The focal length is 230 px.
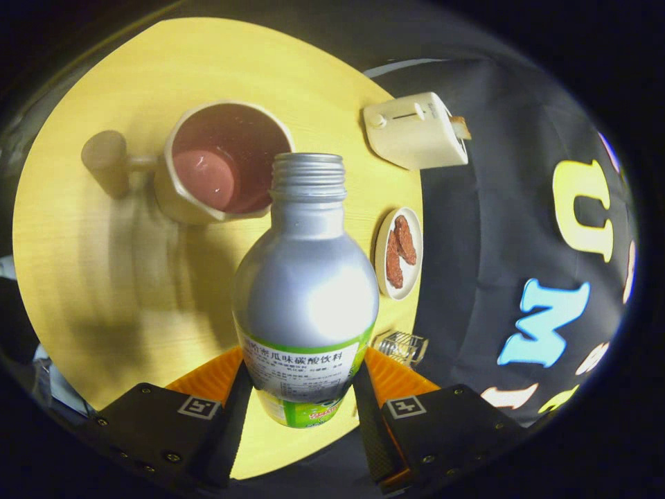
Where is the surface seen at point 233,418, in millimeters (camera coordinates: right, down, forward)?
(-38, 80, 61)

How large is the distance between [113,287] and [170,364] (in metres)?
0.11

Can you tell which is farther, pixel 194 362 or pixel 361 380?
pixel 194 362

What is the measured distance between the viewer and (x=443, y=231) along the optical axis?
0.64 metres

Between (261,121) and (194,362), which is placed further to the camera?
(194,362)

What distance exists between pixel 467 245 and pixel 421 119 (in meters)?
0.45

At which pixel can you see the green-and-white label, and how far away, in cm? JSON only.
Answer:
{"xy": [302, 368], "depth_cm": 8.0}

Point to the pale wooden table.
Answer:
(97, 290)

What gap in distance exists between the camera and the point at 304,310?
7.2cm

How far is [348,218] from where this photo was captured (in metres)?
0.36

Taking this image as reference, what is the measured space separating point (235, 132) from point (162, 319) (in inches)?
8.37

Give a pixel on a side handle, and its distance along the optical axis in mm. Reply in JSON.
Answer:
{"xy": [143, 163], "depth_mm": 91}

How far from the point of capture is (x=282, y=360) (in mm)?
79

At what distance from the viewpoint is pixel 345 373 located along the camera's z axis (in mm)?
93

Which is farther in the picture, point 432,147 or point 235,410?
point 432,147

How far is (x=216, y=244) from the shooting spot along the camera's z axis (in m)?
0.21

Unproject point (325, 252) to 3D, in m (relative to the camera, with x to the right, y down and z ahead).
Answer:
(-0.002, 0.001, 0.080)

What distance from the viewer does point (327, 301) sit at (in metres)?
0.07

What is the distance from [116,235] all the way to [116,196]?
0.04 metres

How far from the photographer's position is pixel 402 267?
18.70 inches
